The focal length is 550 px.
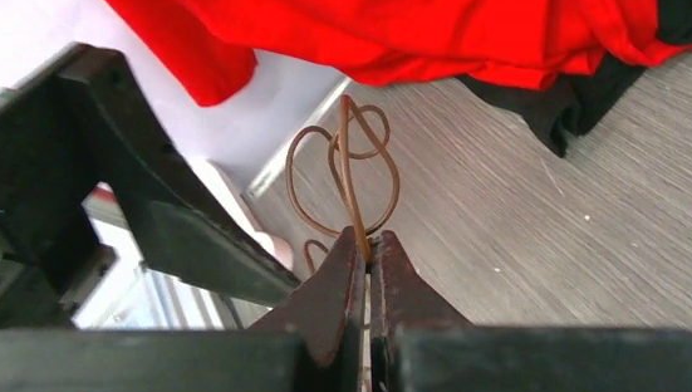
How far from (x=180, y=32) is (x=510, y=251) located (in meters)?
0.36

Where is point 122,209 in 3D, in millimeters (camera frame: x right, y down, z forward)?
(-86, 5, 216)

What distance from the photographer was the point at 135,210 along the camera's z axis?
0.21 meters

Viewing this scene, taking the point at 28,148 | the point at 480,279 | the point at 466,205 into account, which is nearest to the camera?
the point at 28,148

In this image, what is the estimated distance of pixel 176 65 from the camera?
1.751ft

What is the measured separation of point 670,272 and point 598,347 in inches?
13.44

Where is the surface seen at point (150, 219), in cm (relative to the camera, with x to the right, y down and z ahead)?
(-7.5, 0.9, 21.4)

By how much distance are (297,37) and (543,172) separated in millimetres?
249

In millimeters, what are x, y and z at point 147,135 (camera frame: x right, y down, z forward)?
(-71, -22, 199)

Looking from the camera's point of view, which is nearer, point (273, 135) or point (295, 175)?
point (295, 175)

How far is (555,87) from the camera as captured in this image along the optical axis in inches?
15.29

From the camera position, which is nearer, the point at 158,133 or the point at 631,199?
the point at 158,133

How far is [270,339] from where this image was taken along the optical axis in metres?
0.04

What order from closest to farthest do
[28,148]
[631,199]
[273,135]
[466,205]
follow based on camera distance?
[28,148], [631,199], [466,205], [273,135]

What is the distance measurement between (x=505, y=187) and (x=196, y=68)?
32.2cm

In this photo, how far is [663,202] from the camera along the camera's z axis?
1.101 feet

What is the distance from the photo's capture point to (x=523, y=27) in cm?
38.0

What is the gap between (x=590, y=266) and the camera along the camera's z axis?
350mm

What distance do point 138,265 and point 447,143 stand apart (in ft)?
1.45

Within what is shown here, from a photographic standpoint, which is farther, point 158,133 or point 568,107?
point 568,107

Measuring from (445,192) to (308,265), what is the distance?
0.15m

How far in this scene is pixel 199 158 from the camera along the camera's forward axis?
0.65 m

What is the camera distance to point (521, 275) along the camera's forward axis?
379 millimetres
